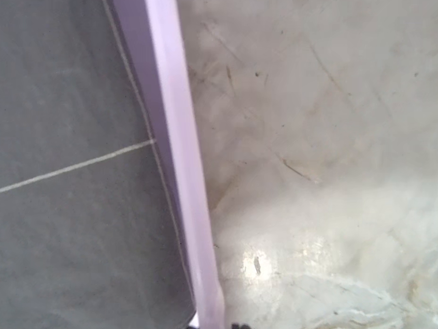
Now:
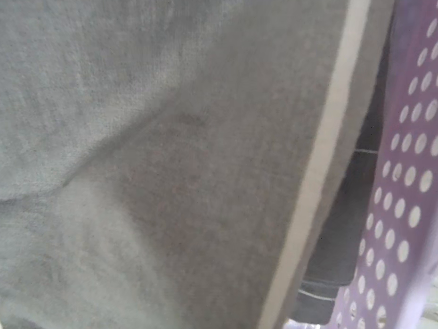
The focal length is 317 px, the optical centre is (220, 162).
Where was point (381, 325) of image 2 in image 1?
out of view
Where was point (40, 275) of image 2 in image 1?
out of view
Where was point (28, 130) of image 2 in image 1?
out of view
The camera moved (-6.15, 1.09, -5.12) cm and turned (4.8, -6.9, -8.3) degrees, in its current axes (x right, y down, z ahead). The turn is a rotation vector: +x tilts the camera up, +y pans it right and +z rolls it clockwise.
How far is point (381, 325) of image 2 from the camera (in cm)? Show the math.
In image 1: out of view, so can't triangulate
Estimated depth ≈ 14.0 cm
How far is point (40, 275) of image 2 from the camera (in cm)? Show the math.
In image 1: out of view, so can't triangulate
Estimated depth ≈ 11.4 cm
